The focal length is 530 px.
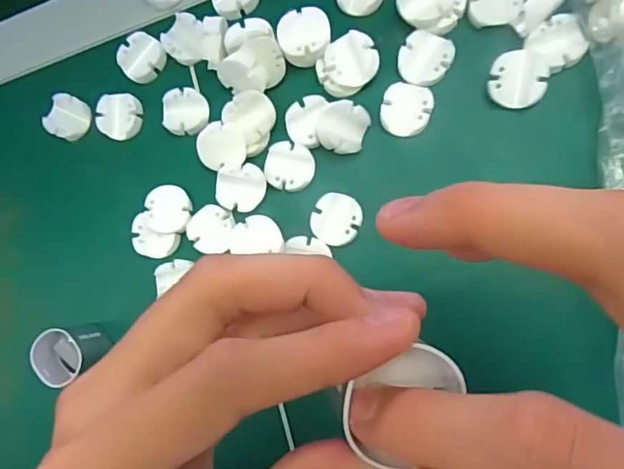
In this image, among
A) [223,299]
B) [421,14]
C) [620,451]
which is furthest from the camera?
[421,14]

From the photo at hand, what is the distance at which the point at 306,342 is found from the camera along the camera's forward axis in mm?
115

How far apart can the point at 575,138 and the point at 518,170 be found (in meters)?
0.03

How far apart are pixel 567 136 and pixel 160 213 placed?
21.8cm

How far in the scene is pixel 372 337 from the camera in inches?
4.66

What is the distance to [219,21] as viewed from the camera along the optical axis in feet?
0.94

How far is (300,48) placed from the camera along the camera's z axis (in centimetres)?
28.3

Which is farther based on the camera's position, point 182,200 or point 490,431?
point 182,200

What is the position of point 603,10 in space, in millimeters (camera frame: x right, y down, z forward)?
(140, -109, 273)

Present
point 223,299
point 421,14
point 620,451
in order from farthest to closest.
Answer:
1. point 421,14
2. point 223,299
3. point 620,451

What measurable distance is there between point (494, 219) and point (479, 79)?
20.0 centimetres

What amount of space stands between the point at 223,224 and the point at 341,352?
7.26 inches

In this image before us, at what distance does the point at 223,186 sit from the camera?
0.958ft

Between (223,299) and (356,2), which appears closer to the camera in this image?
(223,299)

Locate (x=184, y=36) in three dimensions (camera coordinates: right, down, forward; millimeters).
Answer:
(-77, -118, 307)

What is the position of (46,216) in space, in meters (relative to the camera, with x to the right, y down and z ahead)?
(-0.168, -0.011, 0.318)

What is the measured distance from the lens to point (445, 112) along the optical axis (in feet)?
0.95

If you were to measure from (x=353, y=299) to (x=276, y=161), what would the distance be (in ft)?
0.57

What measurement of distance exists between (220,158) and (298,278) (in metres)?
0.17

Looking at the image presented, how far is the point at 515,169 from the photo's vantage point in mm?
284

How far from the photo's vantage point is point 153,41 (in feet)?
1.01

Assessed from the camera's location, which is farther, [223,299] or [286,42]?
[286,42]

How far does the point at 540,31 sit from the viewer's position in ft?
0.91
